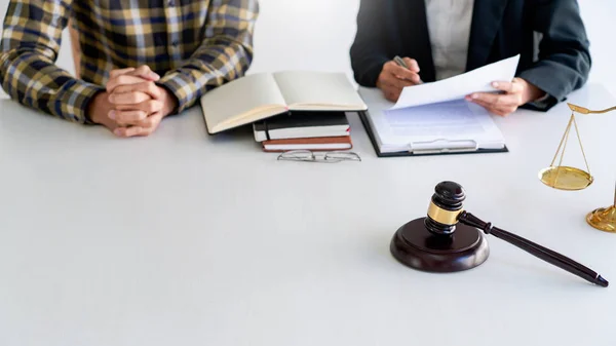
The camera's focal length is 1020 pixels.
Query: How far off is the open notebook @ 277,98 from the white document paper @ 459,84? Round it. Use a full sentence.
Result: Going straight from the white document paper @ 459,84 to the open notebook @ 277,98 covers 0.3 meters.
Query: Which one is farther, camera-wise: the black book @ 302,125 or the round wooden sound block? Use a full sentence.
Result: Of the black book @ 302,125 and the round wooden sound block, the more remote from the camera is the black book.
